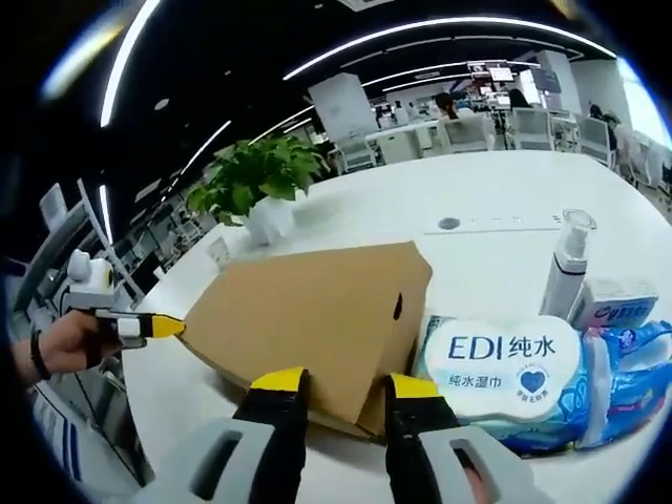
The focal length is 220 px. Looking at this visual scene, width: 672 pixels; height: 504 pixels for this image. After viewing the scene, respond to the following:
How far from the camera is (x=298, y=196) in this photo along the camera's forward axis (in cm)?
100.0

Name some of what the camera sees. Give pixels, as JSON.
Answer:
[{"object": "pump bottle", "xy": [565, 267]}]

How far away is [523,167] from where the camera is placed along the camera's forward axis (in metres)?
0.444

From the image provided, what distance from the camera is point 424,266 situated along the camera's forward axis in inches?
6.98

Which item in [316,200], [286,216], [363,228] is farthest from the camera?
[316,200]

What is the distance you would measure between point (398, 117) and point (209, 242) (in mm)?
4862

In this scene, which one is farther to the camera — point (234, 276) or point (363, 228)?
point (363, 228)

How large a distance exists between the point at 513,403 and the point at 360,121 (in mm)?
5487

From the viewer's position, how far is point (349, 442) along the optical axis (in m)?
0.150

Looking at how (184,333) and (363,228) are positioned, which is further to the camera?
(363,228)

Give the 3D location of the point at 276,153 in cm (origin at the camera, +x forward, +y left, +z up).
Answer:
(46.4, 17.0, 28.2)

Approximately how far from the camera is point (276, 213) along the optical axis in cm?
56.4

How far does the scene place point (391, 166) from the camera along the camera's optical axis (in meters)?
0.843

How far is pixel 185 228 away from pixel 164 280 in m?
4.291

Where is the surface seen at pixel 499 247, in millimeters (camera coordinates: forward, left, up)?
(263, -218, 33)

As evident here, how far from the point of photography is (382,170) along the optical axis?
83.3cm

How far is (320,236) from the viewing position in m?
0.506
